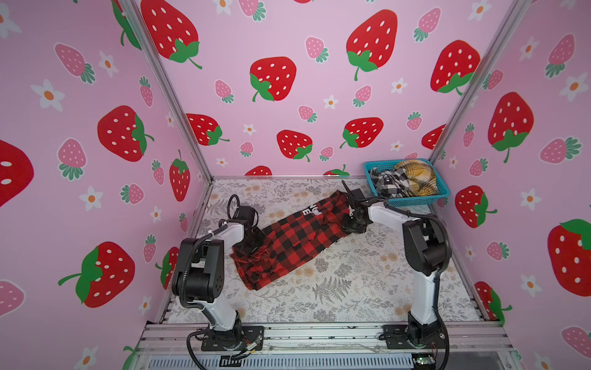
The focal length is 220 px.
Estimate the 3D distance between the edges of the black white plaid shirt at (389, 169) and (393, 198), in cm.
18.0
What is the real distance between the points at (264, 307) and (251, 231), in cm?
29.0
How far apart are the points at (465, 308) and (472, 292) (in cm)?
11.7
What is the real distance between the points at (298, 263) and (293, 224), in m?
0.181
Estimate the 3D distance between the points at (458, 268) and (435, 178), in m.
0.426
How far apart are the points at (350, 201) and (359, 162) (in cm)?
42.0
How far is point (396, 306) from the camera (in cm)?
82.0
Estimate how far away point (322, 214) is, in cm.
102.4
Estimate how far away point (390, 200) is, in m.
1.033
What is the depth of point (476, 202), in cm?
88.3
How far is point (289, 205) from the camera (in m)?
1.119
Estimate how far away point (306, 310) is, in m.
0.814
